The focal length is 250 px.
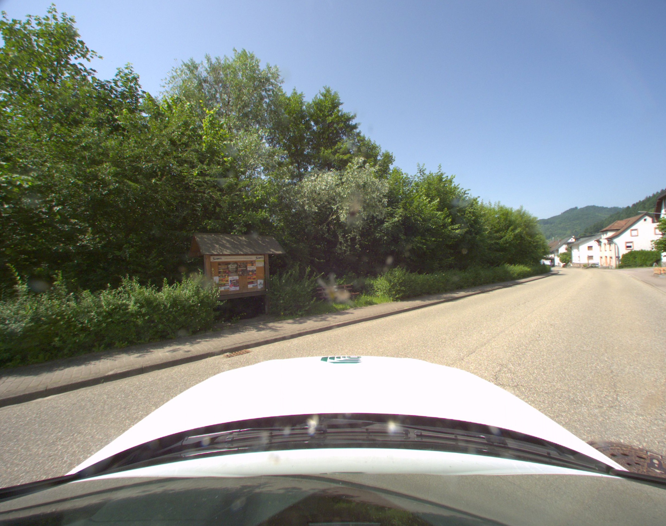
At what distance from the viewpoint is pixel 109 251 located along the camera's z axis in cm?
641

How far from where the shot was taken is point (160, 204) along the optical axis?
7340 millimetres

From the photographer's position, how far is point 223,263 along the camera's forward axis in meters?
7.65

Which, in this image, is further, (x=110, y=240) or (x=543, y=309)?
(x=543, y=309)

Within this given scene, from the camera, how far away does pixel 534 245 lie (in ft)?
122

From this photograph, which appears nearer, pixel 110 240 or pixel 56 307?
pixel 56 307

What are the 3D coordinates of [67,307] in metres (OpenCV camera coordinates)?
(-5.10, 0.86, 4.71)

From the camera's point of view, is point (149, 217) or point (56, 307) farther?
point (149, 217)

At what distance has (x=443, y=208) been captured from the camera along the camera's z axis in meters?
17.2

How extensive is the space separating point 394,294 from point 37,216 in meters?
11.4

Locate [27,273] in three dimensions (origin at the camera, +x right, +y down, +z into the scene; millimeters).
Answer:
(-6754, 259, 5422)

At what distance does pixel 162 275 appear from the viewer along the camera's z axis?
23.8 ft

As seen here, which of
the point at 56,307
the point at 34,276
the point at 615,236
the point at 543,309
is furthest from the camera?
the point at 615,236

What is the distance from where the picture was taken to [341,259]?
1399 cm

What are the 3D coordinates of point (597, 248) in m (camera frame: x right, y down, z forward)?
(79.42, -3.86, 76.09)

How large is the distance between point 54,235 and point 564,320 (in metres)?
13.2

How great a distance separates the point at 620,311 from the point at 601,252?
3275 inches

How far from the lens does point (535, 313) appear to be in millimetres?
7859

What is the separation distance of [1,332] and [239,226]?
210 inches

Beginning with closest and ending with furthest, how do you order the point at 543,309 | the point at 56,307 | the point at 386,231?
1. the point at 56,307
2. the point at 543,309
3. the point at 386,231

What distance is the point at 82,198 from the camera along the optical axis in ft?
20.3

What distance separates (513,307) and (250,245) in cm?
968

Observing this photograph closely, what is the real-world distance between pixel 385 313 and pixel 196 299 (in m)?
5.73
